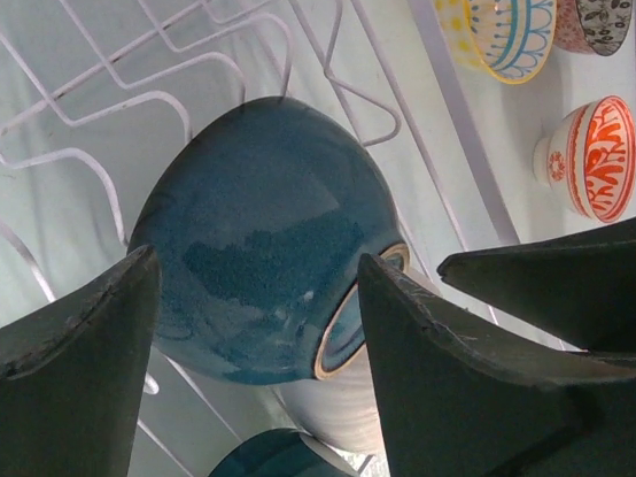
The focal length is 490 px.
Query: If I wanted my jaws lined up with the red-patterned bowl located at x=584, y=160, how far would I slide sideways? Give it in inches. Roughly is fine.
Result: 11 in right
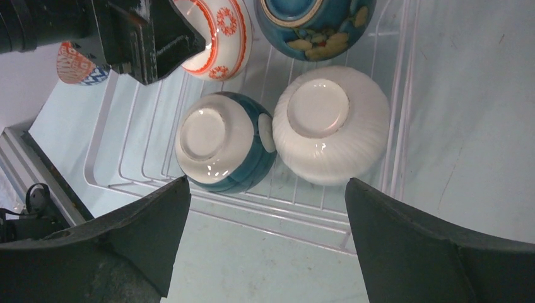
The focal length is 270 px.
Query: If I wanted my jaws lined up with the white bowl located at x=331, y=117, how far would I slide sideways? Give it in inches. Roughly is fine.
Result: 2 in right
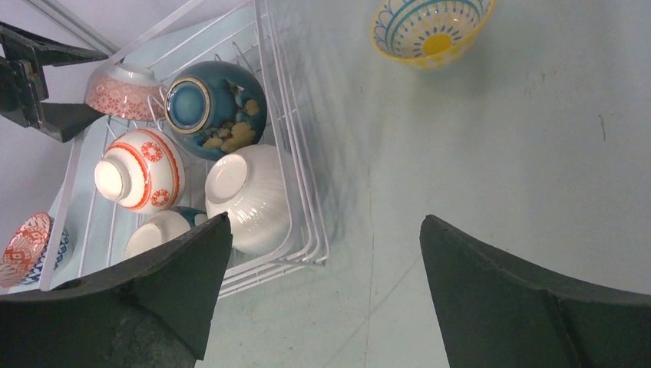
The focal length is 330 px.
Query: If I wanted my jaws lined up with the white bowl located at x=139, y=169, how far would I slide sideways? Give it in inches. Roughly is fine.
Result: 9 in left
